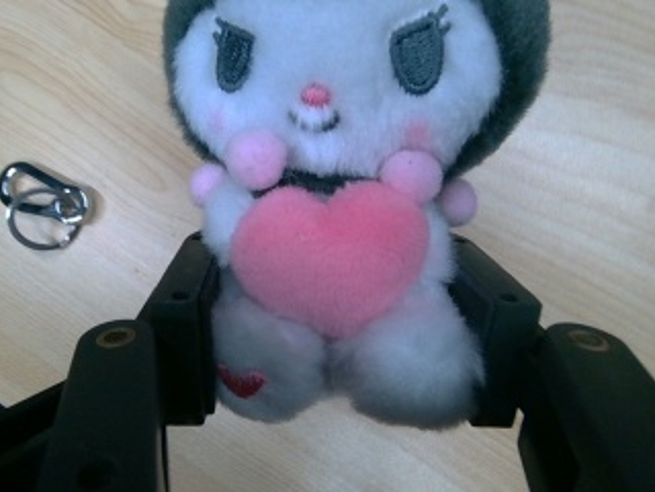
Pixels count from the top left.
the small plush toy near (336,206) depth from viewpoint (m): 0.078
depth excess of point (531,56) over point (121,439) (m): 0.031
closest between point (238,437) and point (82,372): point (82,372)
